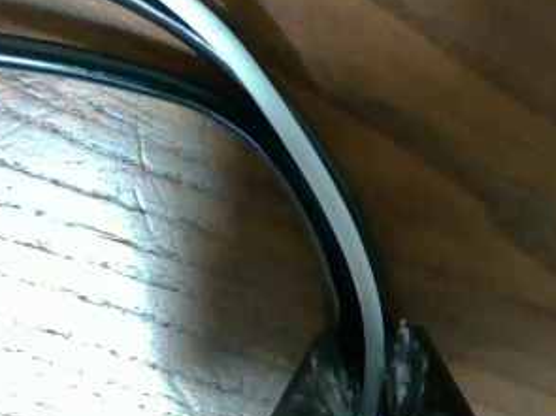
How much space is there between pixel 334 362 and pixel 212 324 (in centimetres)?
2.0

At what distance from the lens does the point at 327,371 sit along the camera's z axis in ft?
0.285

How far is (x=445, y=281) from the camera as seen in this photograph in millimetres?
95

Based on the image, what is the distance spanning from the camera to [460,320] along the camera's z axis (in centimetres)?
9.7

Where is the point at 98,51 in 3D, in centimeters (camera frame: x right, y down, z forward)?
(-2.4, -2.1, 8.5)

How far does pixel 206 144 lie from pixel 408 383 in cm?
4.5

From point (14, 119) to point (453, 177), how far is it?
0.206 feet

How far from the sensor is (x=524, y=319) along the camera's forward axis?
97 millimetres

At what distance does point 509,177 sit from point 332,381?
0.040 meters

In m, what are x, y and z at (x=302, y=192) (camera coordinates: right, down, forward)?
(0.004, -0.002, 0.089)

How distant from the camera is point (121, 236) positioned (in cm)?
9.3

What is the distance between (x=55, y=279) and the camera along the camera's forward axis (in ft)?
0.313

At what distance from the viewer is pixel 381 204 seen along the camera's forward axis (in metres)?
0.091

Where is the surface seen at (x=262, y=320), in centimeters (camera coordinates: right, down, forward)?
(-0.2, 1.7, 9.7)

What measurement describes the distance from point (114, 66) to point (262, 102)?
0.80 inches

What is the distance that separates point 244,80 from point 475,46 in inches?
1.31

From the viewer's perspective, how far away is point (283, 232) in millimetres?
92

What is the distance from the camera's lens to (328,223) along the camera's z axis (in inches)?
3.54
